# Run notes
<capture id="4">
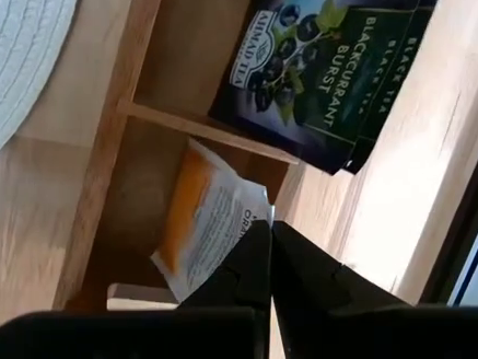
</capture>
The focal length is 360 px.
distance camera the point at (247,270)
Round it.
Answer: 7 cm
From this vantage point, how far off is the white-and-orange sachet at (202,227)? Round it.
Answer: 15 cm
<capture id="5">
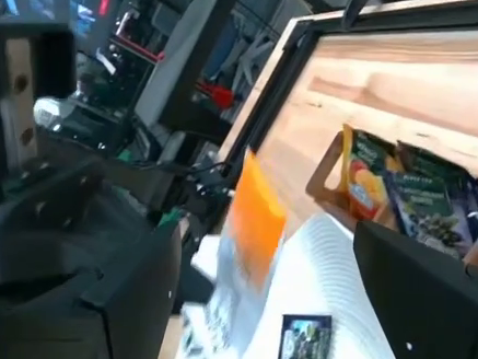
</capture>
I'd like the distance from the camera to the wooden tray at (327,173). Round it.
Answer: 34 cm
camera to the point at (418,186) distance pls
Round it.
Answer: 24 cm
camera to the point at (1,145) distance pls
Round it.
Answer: 13 cm
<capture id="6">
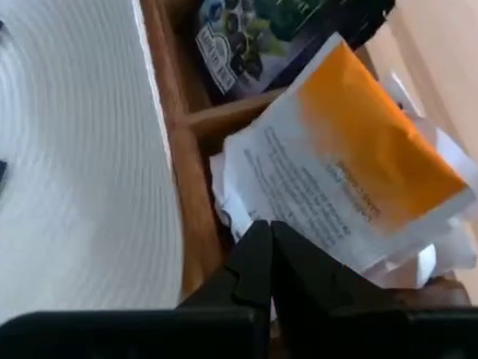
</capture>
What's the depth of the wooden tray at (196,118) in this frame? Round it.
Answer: 13 cm
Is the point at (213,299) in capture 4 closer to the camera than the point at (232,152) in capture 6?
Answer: Yes
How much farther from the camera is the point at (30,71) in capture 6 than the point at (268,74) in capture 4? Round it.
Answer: 4 cm
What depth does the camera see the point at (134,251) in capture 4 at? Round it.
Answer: 19 cm
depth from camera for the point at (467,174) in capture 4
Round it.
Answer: 24 cm
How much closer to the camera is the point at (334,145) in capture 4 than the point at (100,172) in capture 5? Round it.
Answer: 5 cm
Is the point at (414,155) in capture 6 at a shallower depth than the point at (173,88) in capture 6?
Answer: Yes
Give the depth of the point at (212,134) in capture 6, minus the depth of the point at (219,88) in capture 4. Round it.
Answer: -4 cm
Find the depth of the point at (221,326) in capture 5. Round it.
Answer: 13 cm
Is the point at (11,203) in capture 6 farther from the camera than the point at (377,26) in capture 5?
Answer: No
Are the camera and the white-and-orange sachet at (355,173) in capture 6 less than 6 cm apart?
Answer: No
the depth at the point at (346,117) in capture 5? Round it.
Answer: 45 cm
